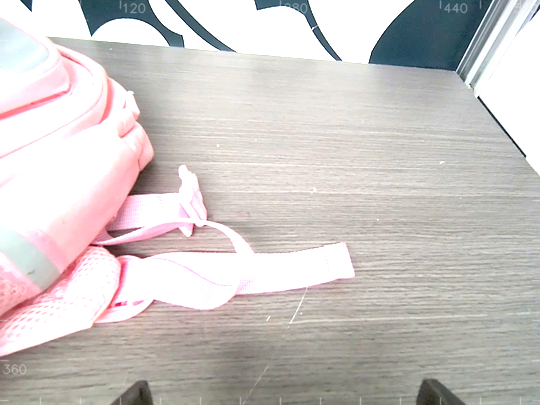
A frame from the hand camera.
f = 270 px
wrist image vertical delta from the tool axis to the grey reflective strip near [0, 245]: up 4 cm
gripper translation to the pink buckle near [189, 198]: left 6 cm / up 3 cm / forward 10 cm
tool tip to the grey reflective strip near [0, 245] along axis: 3 cm
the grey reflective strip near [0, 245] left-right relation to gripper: left
